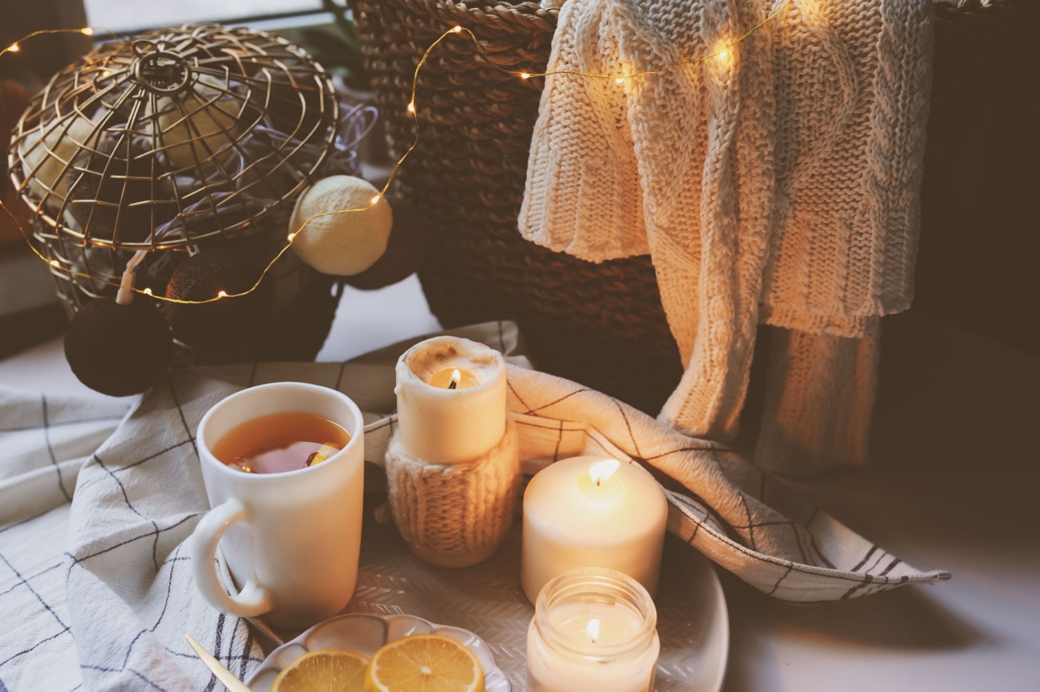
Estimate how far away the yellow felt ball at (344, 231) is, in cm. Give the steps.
Endpoints: (289, 224), (393, 224)
True size ≈ 7.9 cm
Apparent size = 393 - 289 = 104 px
Focal length ≈ 800 px
Depth = focal length · true size / apparent size = 800 · 7.9 / 104 = 60.8 cm
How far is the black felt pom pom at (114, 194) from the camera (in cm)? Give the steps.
Endpoints: (121, 133), (121, 243)
True size ≈ 8.2 cm
Apparent size = 243 - 133 = 110 px
Depth = focal length · true size / apparent size = 800 · 8.2 / 110 = 59.6 cm
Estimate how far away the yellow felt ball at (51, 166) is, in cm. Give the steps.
Endpoints: (73, 113), (34, 205)
True size ≈ 7.6 cm
Apparent size = √((73 - 34)² + (205 - 113)²) = 100 px
Depth = focal length · true size / apparent size = 800 · 7.6 / 100 = 60.8 cm
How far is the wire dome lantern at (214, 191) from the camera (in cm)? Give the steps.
Endpoints: (6, 168), (360, 168)
True size ≈ 27.4 cm
Apparent size = 360 - 6 = 354 px
Depth = focal length · true size / apparent size = 800 · 27.4 / 354 = 61.9 cm
